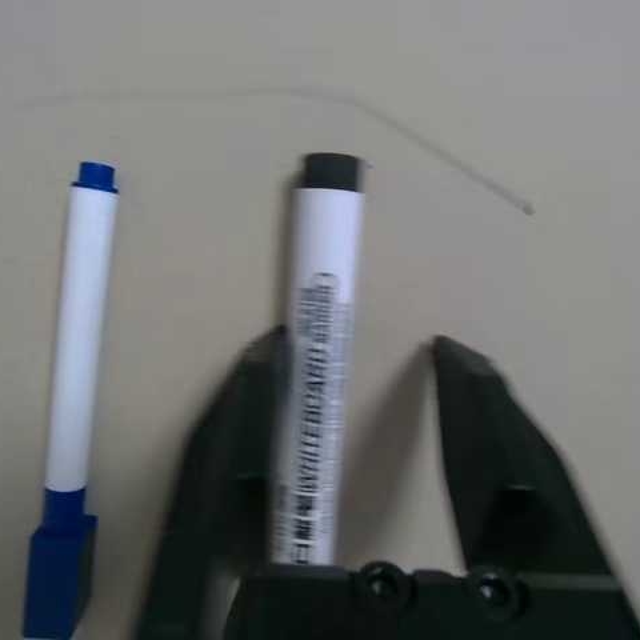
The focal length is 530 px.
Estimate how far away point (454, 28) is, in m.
0.12
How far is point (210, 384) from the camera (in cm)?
12.6
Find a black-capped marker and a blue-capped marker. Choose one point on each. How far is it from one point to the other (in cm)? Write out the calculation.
Black-capped marker: pixel (319, 362), depth ≈ 11.5 cm
Blue-capped marker: pixel (74, 402), depth ≈ 12.1 cm
Difference in the image plane ≈ 5.7 cm
Depth difference = 12.1 − 11.5 = 0.6 cm
Straight-line distance = √(difference in the image plane² + depth difference²) = √(5.7² + 0.6²) = 5.7 cm
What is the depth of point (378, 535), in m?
0.14
